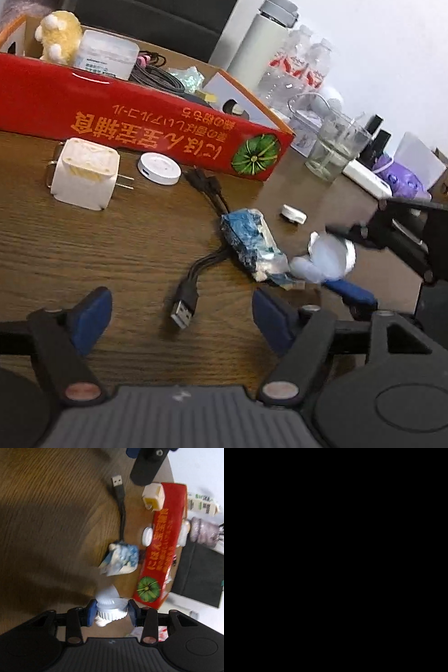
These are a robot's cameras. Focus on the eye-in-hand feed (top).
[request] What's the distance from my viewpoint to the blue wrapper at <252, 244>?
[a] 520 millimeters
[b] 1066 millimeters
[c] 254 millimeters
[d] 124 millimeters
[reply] [c] 254 millimeters
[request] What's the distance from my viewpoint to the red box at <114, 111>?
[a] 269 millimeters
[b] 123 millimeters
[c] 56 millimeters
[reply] [a] 269 millimeters
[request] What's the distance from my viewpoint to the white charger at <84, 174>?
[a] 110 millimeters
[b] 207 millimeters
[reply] [b] 207 millimeters
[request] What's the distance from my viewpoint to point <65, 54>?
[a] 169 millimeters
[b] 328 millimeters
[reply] [b] 328 millimeters
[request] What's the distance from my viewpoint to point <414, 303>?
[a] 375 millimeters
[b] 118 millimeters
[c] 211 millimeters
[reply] [a] 375 millimeters
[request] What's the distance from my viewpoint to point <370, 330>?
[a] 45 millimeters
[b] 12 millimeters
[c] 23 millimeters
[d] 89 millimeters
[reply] [d] 89 millimeters
